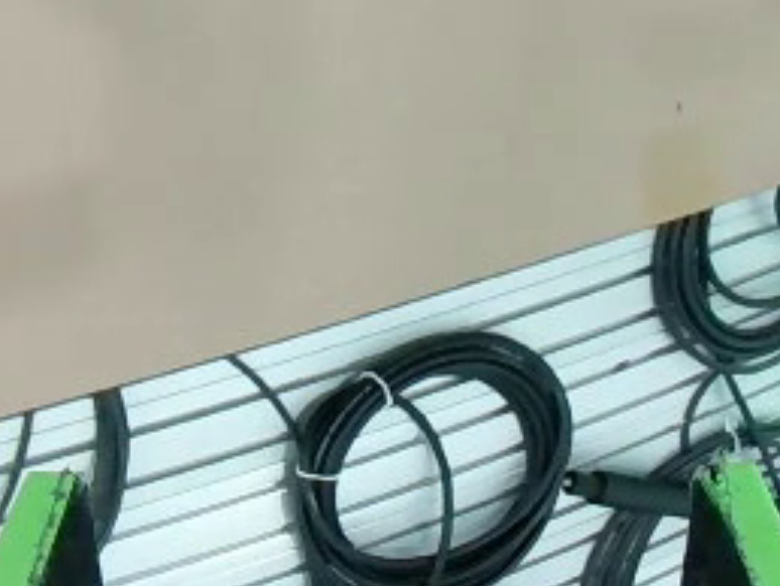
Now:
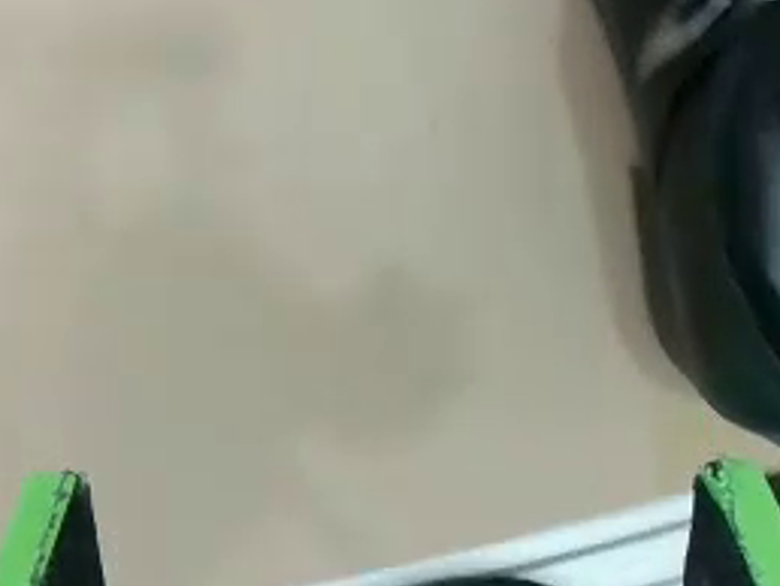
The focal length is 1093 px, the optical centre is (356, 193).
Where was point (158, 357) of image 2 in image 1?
[329, 120]
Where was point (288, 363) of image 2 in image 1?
[416, 122]
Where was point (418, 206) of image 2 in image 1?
[502, 10]
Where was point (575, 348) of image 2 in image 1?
[597, 112]
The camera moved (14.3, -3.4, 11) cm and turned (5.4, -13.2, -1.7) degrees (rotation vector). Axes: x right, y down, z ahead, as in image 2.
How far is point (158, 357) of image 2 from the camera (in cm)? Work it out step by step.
Same point in image 1: (329, 120)
Lens distortion: small
Without the rotation = (329, 120) rotated by (-5.4, 13.2, 1.7) degrees = (585, 226)
Shift in x = 585 − 158 = 427 px
Pixels from centre = 585 − 356 = 229 px
Depth = (focal length × move right − pixels from centre × move ahead) / shift = (1093 × 14.3 − 229 × 11) / 427 = (15629.9 − 2519) / 427 = 13110.9 / 427 = 30.7 cm
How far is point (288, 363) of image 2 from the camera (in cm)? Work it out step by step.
Same point in image 1: (416, 122)
Lens distortion: small
Without the rotation = (416, 122) rotated by (-5.4, 13.2, 1.7) degrees = (677, 231)
Shift in x = 677 − 288 = 389 px
Pixels from centre = 677 − 356 = 321 px
Depth = (focal length × move right − pixels from centre × move ahead) / shift = (1093 × 14.3 − 321 × 11) / 389 = (15629.9 − 3531) / 389 = 12098.9 / 389 = 31.1 cm
